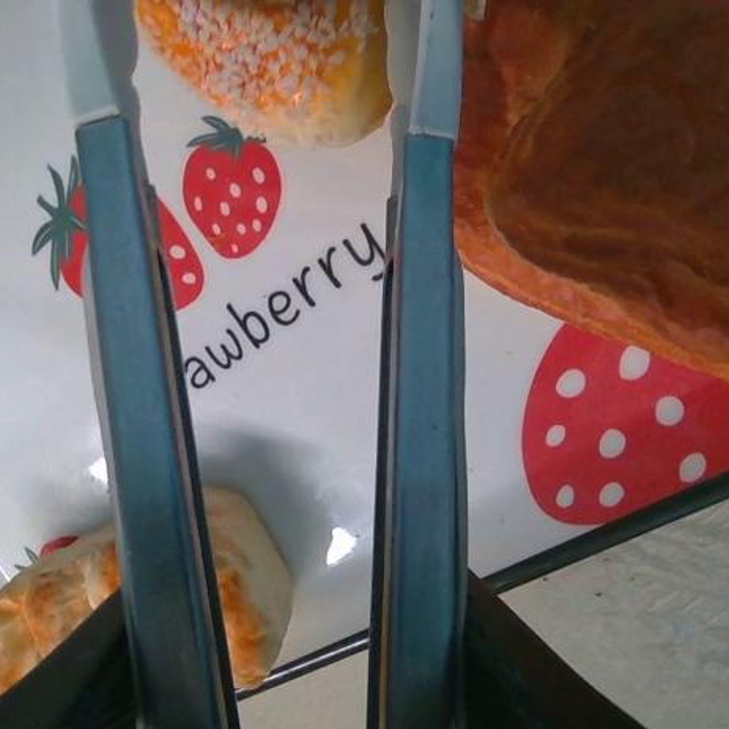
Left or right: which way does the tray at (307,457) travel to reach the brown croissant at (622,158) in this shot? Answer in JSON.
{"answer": "right"}
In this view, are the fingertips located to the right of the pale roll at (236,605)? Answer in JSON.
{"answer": true}
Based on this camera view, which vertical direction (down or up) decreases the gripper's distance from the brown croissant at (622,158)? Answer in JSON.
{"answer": "up"}
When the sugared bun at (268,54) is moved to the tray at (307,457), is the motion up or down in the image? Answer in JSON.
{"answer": "down"}
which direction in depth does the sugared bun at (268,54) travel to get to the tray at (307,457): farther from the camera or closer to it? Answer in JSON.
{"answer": "farther"}
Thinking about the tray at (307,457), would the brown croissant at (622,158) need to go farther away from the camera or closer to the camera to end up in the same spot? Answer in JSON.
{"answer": "farther"}
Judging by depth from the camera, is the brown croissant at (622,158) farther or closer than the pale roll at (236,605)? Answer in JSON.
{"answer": "closer"}
